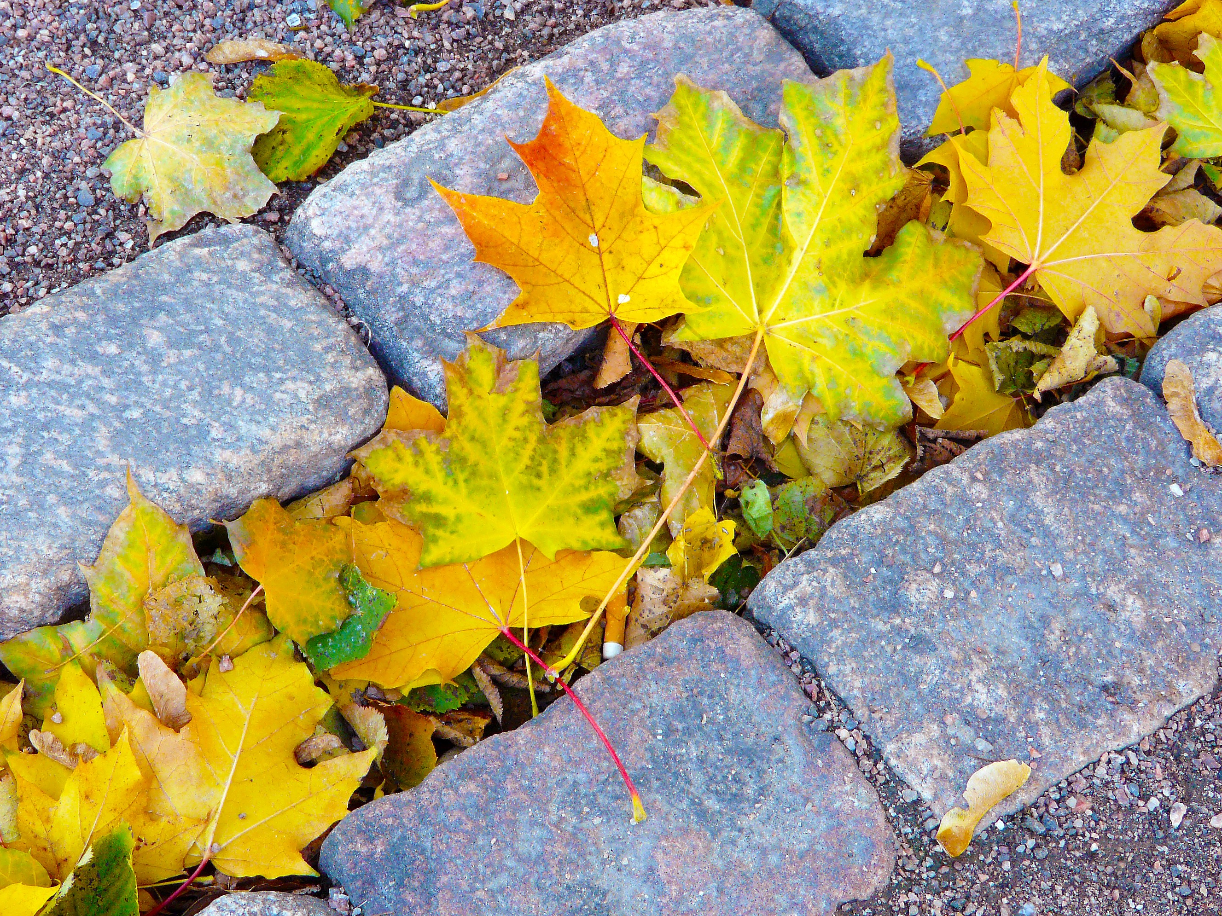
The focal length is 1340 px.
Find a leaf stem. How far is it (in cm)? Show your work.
Pixel: (668, 511)
Edge pixels: (566, 664), (761, 331)
Apparent size = √((761 - 566)² + (664 - 331)²) = 386 px
True size ≈ 15.5 cm
Depth = focal length × true size / apparent size = 1340 × 15.5 / 386 = 53.8 cm
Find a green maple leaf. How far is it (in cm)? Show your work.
Pixel: (815, 239)
Edge pixels: (683, 80), (908, 416)
Apparent size = √((908 - 683)² + (416 - 80)²) = 404 px
True size ≈ 16.2 cm
Depth = focal length × true size / apparent size = 1340 × 16.2 / 404 = 53.7 cm
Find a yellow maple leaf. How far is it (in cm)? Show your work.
Pixel: (462, 601)
Edge pixels: (333, 670), (621, 571)
Apparent size = √((621 - 333)² + (670 - 571)²) = 305 px
True size ≈ 11.8 cm
Depth = focal length × true size / apparent size = 1340 × 11.8 / 305 = 51.8 cm
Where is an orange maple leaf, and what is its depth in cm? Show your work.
Pixel: (580, 229)
Edge pixels: (509, 142), (689, 310)
Apparent size = √((689 - 509)² + (310 - 142)²) = 246 px
True size ≈ 9.5 cm
Depth = focal length × true size / apparent size = 1340 × 9.5 / 246 = 51.7 cm
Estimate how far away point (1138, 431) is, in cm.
55.3
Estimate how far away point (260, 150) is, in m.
0.603
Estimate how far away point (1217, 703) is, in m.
0.530
